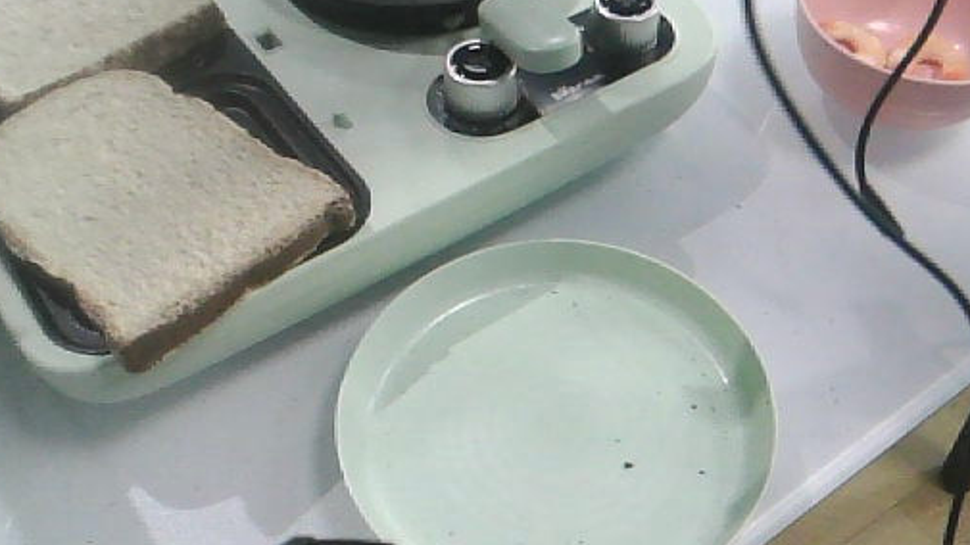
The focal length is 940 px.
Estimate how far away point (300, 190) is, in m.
0.382
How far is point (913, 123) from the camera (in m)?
0.497
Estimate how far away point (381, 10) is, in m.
0.451
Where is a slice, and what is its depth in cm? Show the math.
Location: (156, 212)
Opposite edges: (39, 270), (240, 129)
Apparent size = √((240 - 39)² + (270 - 129)²) = 246 px
Real size ≈ 9.7 cm
Depth = focal length · real size / apparent size = 940 · 9.7 / 246 = 37.1 cm
